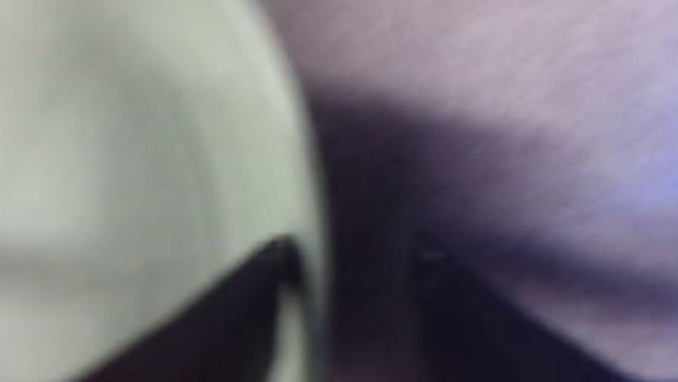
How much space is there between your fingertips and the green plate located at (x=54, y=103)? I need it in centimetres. It measures 7.2 cm.
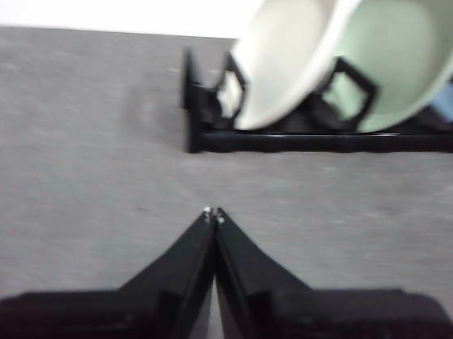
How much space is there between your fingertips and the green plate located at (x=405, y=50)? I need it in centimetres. It measures 38.6 cm.
